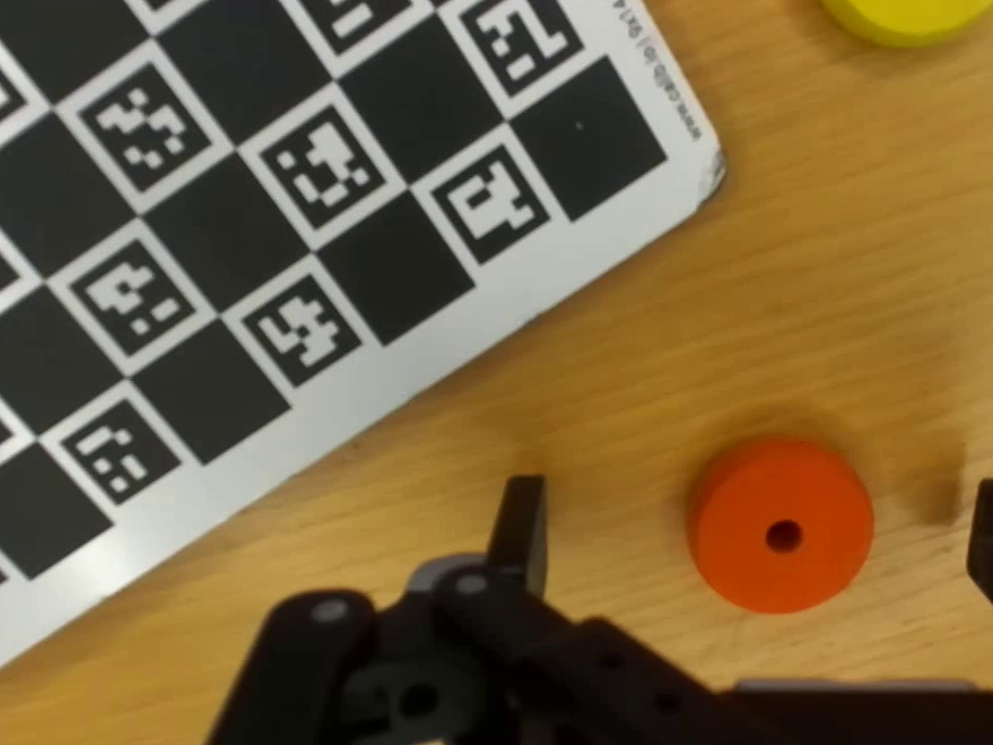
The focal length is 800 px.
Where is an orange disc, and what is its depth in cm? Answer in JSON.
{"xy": [779, 494], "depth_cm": 15.6}
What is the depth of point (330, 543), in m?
0.17
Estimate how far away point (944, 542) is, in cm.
17.2
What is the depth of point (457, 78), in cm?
13.1
